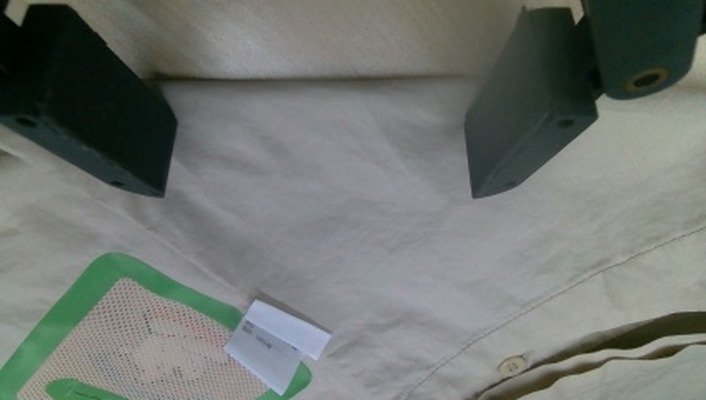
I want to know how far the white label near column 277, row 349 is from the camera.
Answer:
123 millimeters
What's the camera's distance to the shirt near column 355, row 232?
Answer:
114 millimeters
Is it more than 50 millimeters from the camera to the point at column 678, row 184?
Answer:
yes
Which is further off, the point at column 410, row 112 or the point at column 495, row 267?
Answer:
the point at column 495, row 267
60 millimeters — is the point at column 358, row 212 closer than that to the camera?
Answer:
no
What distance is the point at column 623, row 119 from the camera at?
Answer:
87 millimeters
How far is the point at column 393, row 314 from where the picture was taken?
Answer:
130 millimeters
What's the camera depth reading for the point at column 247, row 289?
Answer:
125 millimeters
